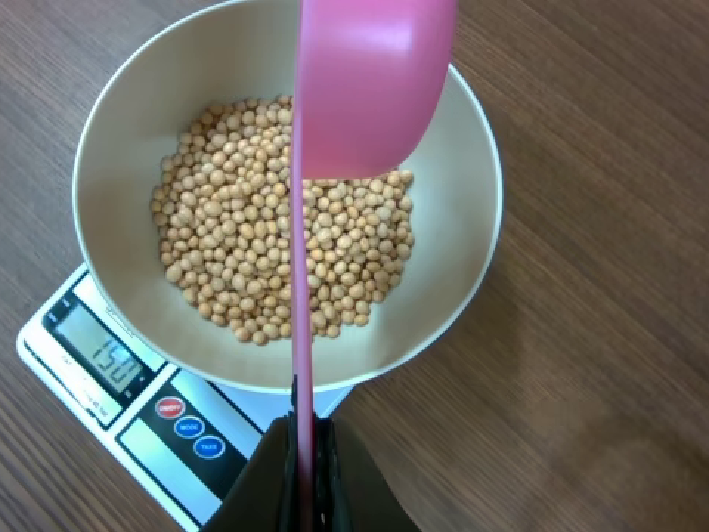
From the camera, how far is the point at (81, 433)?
24.6 cm.

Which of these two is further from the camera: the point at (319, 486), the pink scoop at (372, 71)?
The pink scoop at (372, 71).

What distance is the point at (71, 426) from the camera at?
24.6 cm.

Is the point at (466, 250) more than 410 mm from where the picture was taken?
No.

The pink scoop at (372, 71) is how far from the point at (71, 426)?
24.6 cm.

